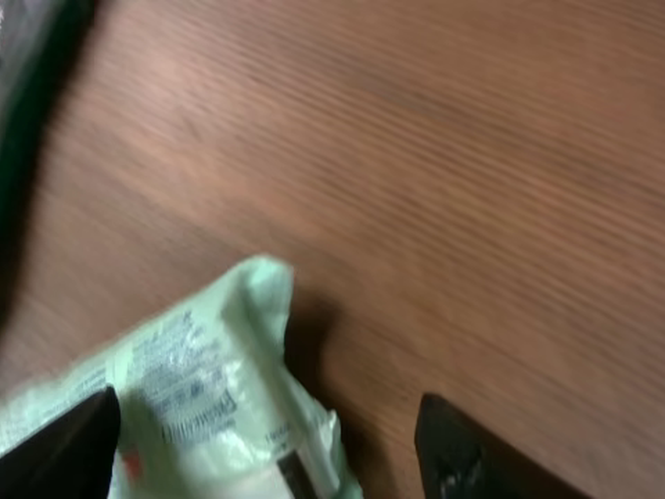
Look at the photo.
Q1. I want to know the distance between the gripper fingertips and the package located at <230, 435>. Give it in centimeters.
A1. 0.9 centimeters.

